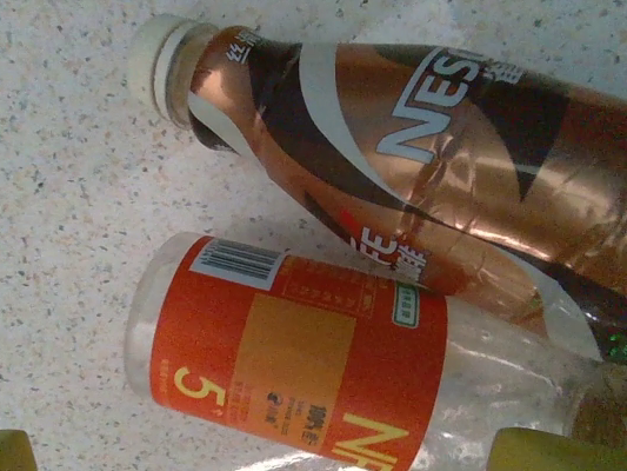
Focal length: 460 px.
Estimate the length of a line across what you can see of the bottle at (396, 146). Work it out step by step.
Physical size ≈ 5.2 cm
Edges: (363, 252), (429, 47)
Apparent size = √((429 − 363)² + (252 − 47)²) = 215 px
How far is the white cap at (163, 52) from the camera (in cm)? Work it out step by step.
Physical size ≈ 2.8 cm
Edges: (139, 100), (182, 18)
Apparent size = √((182 − 139)² + (100 − 18)²) = 93 px
Depth = focal length × physical size / apparent size = 460 × 2.8 / 93 = 13.8 cm
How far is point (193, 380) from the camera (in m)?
0.127
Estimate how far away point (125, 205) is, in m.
0.190
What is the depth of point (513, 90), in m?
0.097
